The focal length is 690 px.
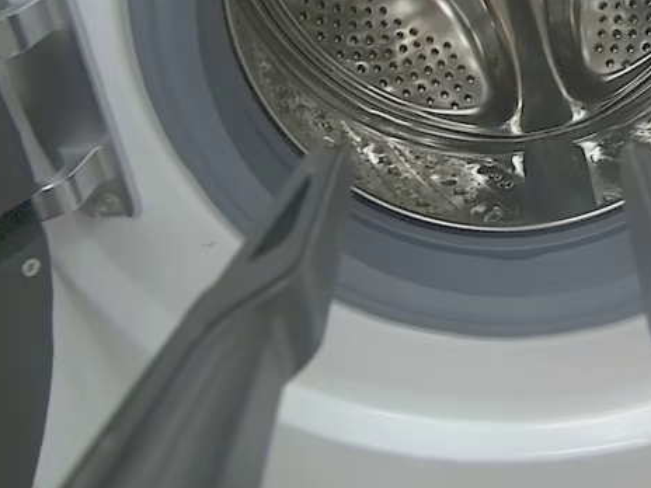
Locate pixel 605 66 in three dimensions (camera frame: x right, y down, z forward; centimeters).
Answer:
(28.3, -17.9, 66.0)

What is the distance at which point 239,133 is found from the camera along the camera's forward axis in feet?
1.189

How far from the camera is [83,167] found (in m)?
0.347

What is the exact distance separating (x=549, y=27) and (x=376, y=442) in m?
0.432

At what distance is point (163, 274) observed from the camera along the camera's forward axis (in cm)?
40.6

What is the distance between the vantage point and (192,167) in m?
0.358

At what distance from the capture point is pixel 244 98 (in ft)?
1.273

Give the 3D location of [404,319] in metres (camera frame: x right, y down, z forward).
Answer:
(0.044, 0.041, 0.394)

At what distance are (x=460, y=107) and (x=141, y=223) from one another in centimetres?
42.5

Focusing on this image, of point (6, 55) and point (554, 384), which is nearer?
point (6, 55)

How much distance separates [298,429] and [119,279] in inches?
5.10

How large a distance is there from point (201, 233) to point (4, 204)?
0.316 feet

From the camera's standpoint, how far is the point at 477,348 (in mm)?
403

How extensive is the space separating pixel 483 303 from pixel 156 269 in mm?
175

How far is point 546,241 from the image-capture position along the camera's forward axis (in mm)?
424

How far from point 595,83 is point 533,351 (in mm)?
390

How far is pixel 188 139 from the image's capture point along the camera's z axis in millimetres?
348

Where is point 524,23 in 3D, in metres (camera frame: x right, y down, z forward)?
(0.192, -0.218, 0.648)

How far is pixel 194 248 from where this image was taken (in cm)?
39.2
